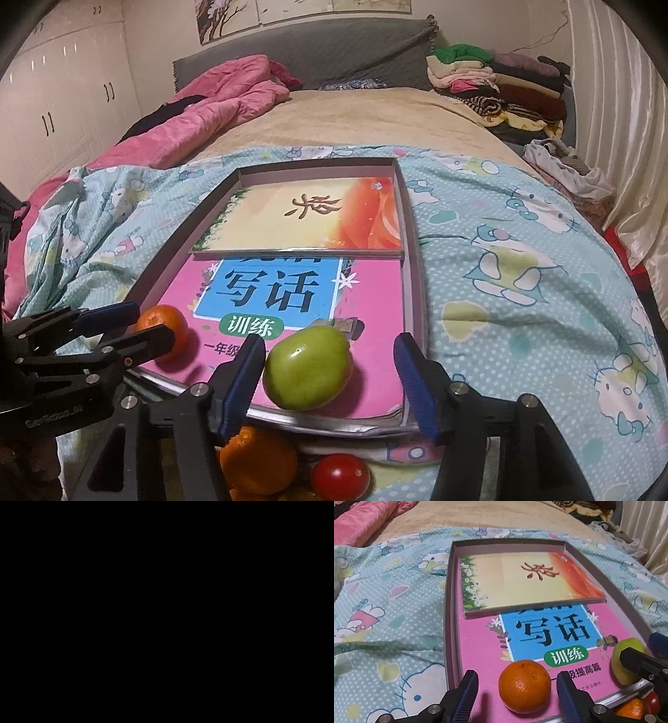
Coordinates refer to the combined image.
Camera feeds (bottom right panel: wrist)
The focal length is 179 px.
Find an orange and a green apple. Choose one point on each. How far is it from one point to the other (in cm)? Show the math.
Orange: pixel (525, 685), depth: about 11.7 cm
Green apple: pixel (626, 676), depth: about 14.1 cm
Difference across the image: about 9.7 cm
Depth difference = 14.1 - 11.7 = 2.4 cm
Straight-line distance = sqrt(difference across the image^2 + depth difference^2) = sqrt(9.7^2 + 2.4^2) = 10.0 cm
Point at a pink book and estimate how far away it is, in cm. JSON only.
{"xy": [491, 662], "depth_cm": 16.3}
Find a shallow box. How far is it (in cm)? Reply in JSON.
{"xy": [449, 616], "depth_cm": 16.8}
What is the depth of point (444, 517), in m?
0.460
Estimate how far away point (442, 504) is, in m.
0.649
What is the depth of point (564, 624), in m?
0.207
